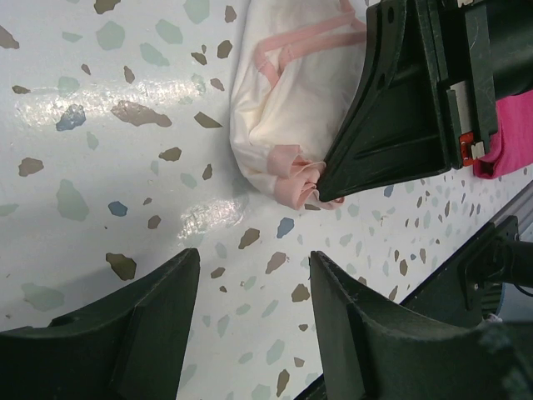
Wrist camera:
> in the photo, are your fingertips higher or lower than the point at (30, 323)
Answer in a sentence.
The fingertips are higher in the photo.
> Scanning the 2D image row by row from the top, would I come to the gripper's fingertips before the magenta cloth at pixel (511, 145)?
No.
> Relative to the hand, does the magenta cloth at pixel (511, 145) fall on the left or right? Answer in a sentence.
The magenta cloth at pixel (511, 145) is positioned to the gripper's right.
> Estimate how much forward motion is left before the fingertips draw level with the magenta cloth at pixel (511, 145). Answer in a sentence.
Only counting the approach direction, the magenta cloth at pixel (511, 145) is forward of the fingertip plane by 9.7 inches.
